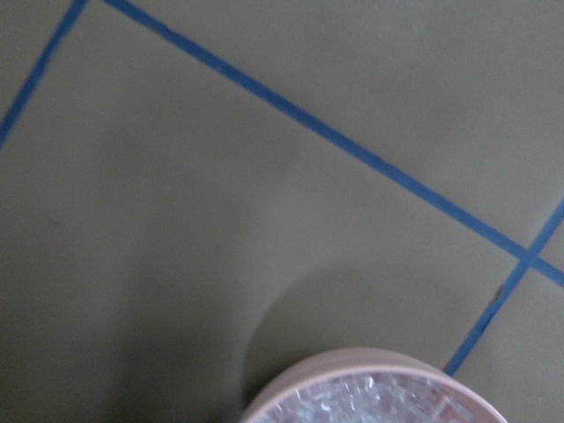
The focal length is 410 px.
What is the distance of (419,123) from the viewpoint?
0.316 meters

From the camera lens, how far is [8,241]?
12.57 inches

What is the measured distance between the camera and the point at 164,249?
32.2cm

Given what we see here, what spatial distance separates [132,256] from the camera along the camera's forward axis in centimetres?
32.2

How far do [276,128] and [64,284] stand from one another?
20.8 centimetres

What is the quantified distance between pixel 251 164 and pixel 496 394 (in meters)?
0.278

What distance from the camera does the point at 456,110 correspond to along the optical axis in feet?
1.037

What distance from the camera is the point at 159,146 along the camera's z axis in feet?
1.032

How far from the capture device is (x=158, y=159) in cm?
31.5

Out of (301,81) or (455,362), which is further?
(455,362)

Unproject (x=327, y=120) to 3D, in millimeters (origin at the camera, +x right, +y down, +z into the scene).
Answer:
(34, -70, 315)

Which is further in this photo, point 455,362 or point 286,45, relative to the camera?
point 455,362

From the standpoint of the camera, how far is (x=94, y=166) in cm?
31.5

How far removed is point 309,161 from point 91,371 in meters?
0.245

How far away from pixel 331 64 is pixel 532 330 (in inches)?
10.61

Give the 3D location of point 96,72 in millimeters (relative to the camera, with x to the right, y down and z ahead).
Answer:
(-141, -104, 308)

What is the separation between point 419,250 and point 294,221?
0.103 meters

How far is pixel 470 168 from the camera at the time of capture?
0.320 meters

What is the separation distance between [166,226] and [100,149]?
0.078m

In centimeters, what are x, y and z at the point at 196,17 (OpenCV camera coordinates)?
(-6.5, -14.5, 30.6)

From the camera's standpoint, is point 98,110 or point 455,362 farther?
point 455,362
